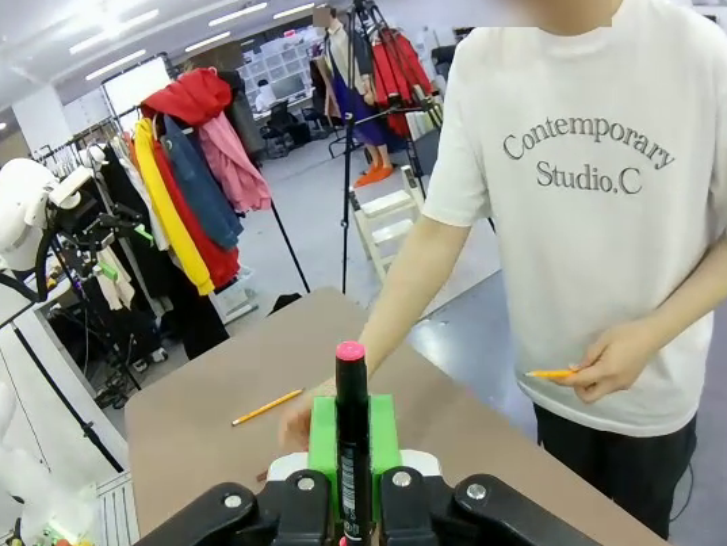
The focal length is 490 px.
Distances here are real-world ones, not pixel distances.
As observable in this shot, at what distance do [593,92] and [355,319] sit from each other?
2.381ft

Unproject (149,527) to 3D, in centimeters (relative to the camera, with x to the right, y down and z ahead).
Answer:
(-36.4, 43.3, 70.8)

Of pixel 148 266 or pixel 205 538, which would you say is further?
pixel 148 266

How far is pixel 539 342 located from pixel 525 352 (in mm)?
58

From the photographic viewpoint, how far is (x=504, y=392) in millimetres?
2015

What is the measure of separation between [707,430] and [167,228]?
7.452ft

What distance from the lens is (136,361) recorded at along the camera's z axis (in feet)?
10.351

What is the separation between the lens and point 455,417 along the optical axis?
2.407 ft

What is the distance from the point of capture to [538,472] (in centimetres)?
59.7

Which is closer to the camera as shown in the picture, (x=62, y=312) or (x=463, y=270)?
(x=463, y=270)

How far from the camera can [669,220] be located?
46.1cm

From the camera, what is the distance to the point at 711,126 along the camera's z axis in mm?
402

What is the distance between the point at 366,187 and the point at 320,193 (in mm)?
711

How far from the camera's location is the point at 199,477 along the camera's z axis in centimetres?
79.0

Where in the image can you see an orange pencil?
(546, 374)

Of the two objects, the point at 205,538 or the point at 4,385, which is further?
the point at 4,385

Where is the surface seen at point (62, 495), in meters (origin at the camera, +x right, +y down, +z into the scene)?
(-0.668, 0.490, 0.874)

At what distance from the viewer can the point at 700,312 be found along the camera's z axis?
1.560ft
